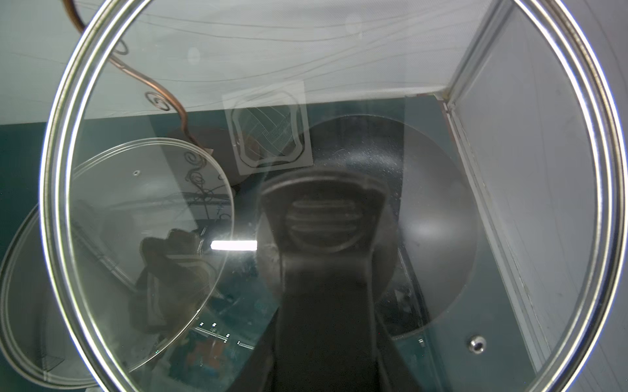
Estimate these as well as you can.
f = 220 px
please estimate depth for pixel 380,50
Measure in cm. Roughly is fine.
Approx. 42 centimetres

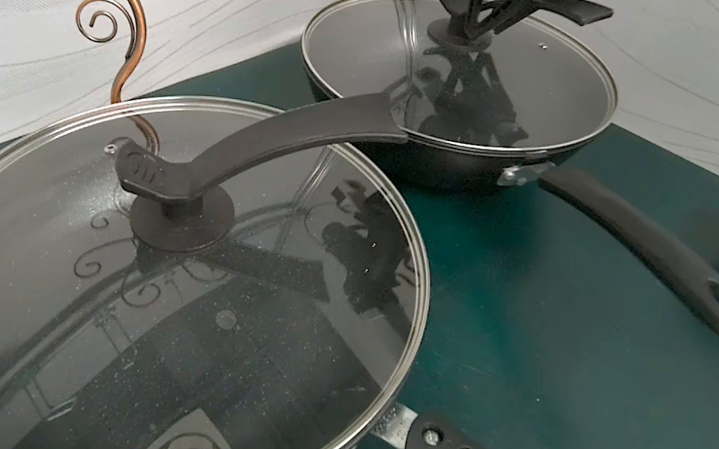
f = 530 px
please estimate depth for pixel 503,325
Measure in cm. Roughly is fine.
Approx. 43 centimetres

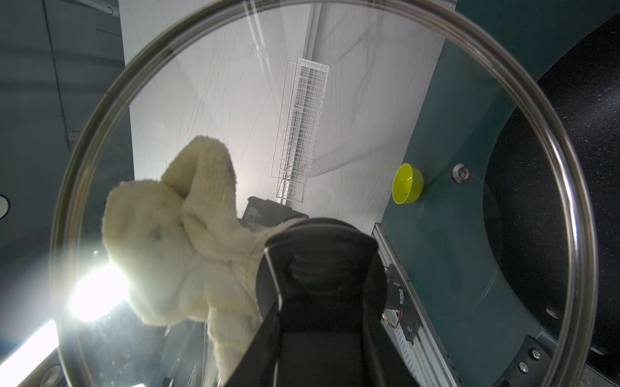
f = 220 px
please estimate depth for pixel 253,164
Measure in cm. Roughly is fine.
Approx. 77 centimetres

